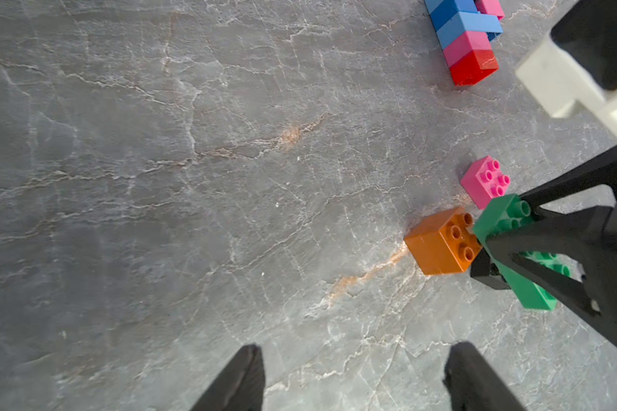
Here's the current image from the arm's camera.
For the orange square brick at 442,244 to end up where the pink square at 489,6 is, the camera-frame move is 8.4 centimeters right, 20.7 centimeters up and 12.9 centimeters forward.
To line up with the gripper, the pink brick at 485,183 should be shifted sideways, as seen in the image, to the left.
Toward the pink square, the pink brick at 485,183 must move in the image in this vertical direction: up.
